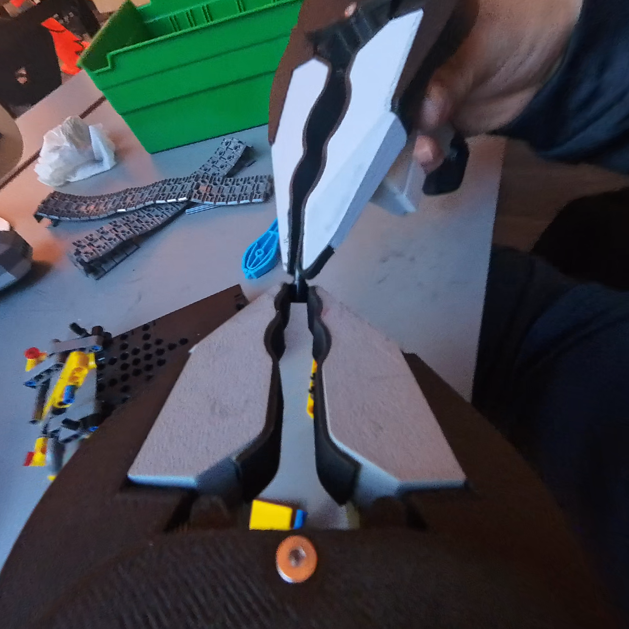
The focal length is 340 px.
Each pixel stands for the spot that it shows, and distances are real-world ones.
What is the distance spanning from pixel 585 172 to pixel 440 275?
4.230ft

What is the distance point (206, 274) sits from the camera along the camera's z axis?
0.277 meters

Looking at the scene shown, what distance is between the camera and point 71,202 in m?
0.360

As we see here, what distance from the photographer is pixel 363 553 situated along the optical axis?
5.0cm

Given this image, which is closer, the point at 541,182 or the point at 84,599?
the point at 84,599

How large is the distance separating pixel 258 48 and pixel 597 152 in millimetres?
297

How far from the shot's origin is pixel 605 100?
19.3 centimetres

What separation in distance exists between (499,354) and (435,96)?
189mm

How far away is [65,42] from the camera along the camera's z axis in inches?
81.00

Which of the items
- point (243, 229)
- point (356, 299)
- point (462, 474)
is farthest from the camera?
point (243, 229)

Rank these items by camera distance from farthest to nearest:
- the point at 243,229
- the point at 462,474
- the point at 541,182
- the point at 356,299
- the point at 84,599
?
1. the point at 541,182
2. the point at 243,229
3. the point at 356,299
4. the point at 462,474
5. the point at 84,599

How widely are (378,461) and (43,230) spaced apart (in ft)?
1.451

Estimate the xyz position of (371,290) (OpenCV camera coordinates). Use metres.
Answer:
(0.039, -0.016, 0.238)

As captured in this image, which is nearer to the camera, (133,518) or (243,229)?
(133,518)

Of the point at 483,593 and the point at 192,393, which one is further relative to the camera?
the point at 192,393

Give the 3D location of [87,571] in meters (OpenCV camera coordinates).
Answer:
(-0.034, 0.039, 0.049)

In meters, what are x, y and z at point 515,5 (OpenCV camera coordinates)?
(0.092, -0.142, 0.165)

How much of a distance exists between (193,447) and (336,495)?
0.033 meters

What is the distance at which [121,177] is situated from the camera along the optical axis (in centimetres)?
39.4

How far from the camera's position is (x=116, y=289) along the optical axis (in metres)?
0.287

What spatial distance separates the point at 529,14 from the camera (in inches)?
6.60

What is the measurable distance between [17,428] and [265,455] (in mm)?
255

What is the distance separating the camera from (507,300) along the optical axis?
0.969 feet
